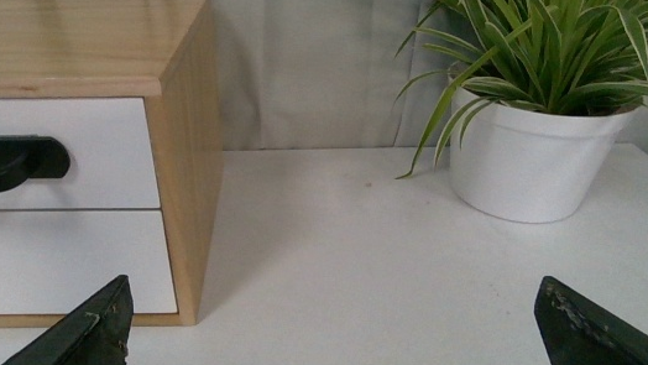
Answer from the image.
fingertips to the striped green plant (centimeters):
42.1
measured fingertip distance to the drawer at x=24, y=262 (centimeters):
31.8
